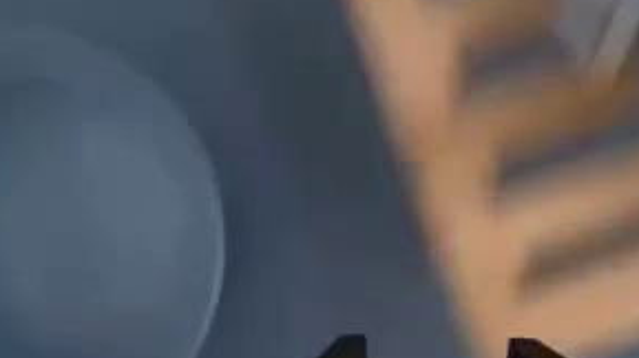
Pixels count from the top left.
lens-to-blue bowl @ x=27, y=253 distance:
35.7 cm
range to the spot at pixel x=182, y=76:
35.2 cm
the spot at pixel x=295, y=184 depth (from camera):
35.4 cm
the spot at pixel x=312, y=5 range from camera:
35.0 cm
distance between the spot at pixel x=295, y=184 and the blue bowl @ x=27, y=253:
13.4 cm
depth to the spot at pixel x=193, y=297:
35.6 cm
